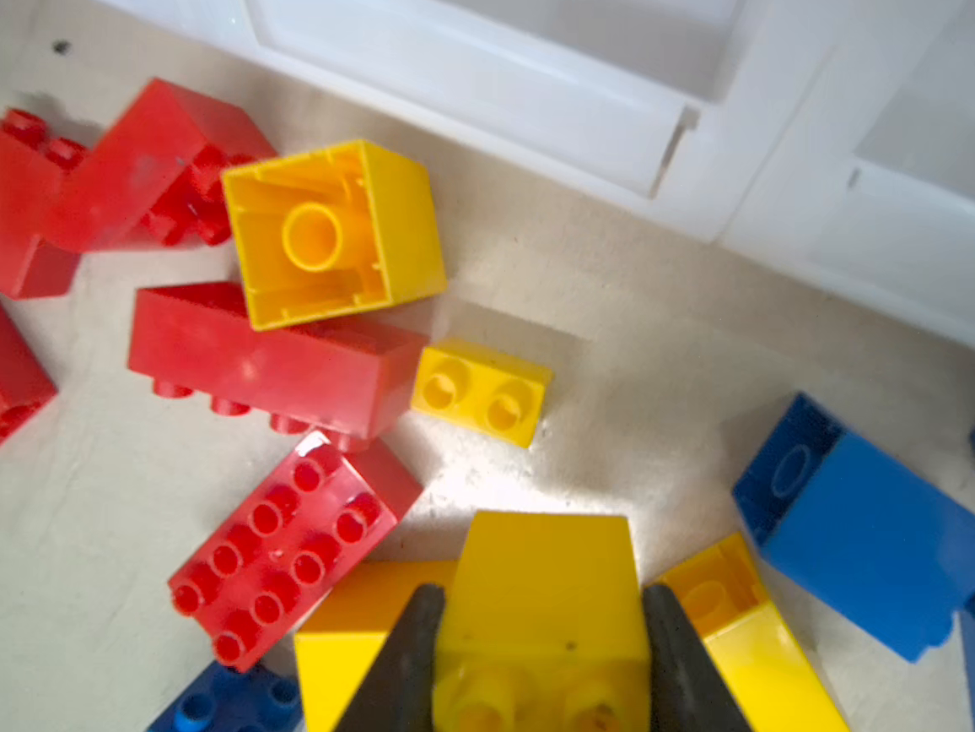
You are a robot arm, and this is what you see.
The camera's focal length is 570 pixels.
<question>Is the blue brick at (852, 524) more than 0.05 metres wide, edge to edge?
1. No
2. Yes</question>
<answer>1. No</answer>
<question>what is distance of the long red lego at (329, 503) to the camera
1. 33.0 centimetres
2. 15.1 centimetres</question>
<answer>2. 15.1 centimetres</answer>
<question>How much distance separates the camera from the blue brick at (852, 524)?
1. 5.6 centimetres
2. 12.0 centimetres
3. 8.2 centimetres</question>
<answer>2. 12.0 centimetres</answer>
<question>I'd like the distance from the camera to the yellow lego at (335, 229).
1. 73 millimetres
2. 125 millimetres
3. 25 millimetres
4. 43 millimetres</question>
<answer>2. 125 millimetres</answer>
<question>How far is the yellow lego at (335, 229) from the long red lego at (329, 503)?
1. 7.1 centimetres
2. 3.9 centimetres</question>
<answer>1. 7.1 centimetres</answer>
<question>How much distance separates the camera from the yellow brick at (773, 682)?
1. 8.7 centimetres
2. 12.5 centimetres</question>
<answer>2. 12.5 centimetres</answer>
